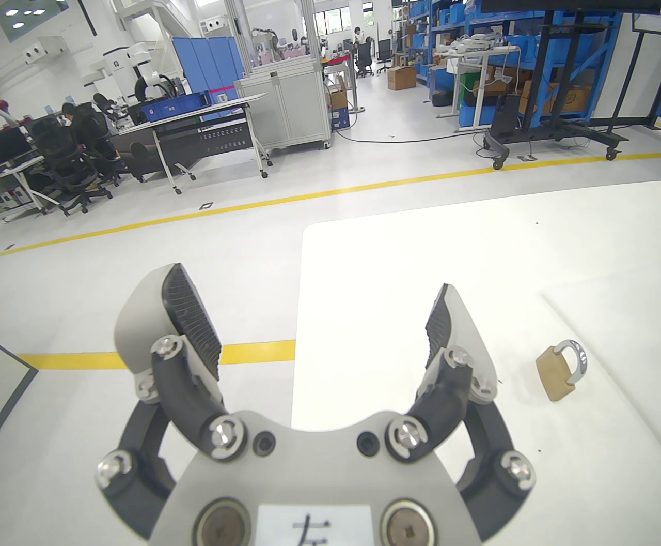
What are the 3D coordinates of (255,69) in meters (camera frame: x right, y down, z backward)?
(-0.763, -2.386, -2.769)

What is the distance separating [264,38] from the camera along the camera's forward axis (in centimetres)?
283.1

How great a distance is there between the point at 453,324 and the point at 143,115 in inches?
145.97

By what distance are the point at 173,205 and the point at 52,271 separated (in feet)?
4.11

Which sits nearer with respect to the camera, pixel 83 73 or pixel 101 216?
pixel 101 216

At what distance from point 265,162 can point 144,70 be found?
1606 millimetres

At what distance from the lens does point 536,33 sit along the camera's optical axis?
2278 millimetres

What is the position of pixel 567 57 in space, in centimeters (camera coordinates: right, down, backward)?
(196.3, -171.6, -168.1)

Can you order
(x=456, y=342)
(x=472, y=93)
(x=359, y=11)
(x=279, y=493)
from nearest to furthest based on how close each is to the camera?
(x=279, y=493), (x=456, y=342), (x=472, y=93), (x=359, y=11)

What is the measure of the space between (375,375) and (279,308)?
1.13 meters

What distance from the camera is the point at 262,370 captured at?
1.11 metres

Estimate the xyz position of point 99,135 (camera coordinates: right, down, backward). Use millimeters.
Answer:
(-2813, -1744, -2914)

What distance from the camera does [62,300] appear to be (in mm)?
1777

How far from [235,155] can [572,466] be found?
400.6cm

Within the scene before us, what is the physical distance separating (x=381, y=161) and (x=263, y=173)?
1.26 m

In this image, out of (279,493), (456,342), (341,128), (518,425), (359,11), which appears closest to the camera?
(279,493)

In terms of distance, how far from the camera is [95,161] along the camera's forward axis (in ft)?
10.13

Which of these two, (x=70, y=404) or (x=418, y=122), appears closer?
(x=70, y=404)

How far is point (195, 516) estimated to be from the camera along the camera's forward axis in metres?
0.04

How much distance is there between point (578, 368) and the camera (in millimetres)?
202

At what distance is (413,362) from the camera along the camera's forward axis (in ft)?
0.92

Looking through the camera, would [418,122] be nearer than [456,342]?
No

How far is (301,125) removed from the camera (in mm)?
2987
